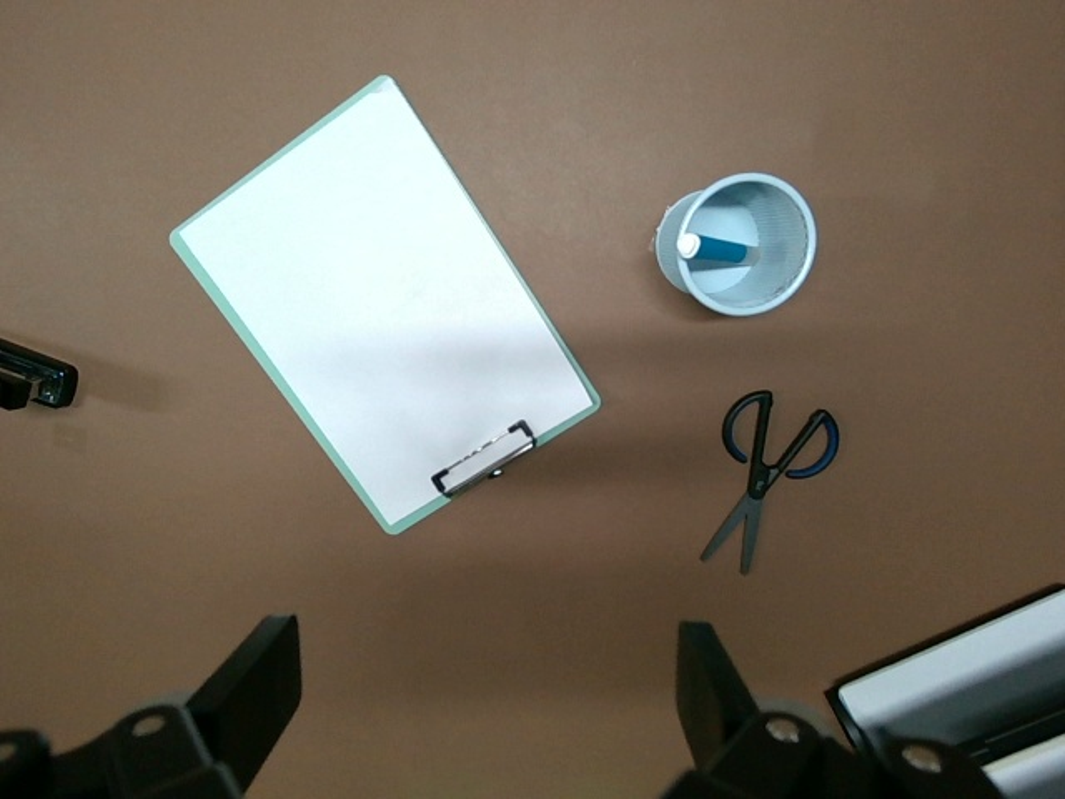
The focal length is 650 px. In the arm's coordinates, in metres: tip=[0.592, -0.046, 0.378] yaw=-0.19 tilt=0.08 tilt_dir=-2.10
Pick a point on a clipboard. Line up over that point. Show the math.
Clipboard: pixel (350, 258)
Going straight down, the gripper lands at: (531, 385)
Gap right in the picture: about -0.145 m
Gap up in the picture: about 0.106 m
Picture right, in the arm's axes = (cos(yaw), sin(yaw)) = (cos(-0.19), sin(-0.19)) = (0.982, -0.189)
Picture up, in the arm's axes = (-sin(yaw), cos(yaw)) = (0.189, 0.982)
Move = gap right * picture right + gap up * picture up = -0.145 * (0.982, -0.189) + 0.106 * (0.189, 0.982) = (-0.122, 0.131) m
Target = tip + move = (0.592, -0.046) + (-0.122, 0.131) = (0.470, 0.085) m
Length of the move = sqrt((-0.122)^2 + 0.131^2) = 0.179 m
Lined up before moving (within 0.02 m)? 0.179 >= 0.02, so no
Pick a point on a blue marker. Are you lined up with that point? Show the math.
Blue marker: pixel (696, 248)
Going straight down, the gripper lands at: (531, 385)
Gap right in the picture: about 0.106 m
Gap up in the picture: about 0.105 m
Picture right, in the arm's axes = (cos(yaw), sin(yaw)) = (cos(-0.19), sin(-0.19)) = (0.982, -0.189)
Picture up, in the arm's axes = (-sin(yaw), cos(yaw)) = (0.189, 0.982)
Move = gap right * picture right + gap up * picture up = 0.106 * (0.982, -0.189) + 0.105 * (0.189, 0.982) = (0.124, 0.083) m
Target = tip + move = (0.592, -0.046) + (0.124, 0.083) = (0.716, 0.037) m
Length of the move = sqrt(0.124^2 + 0.083^2) = 0.149 m
Lined up (within 0.02 m)? 0.149 >= 0.02, so no
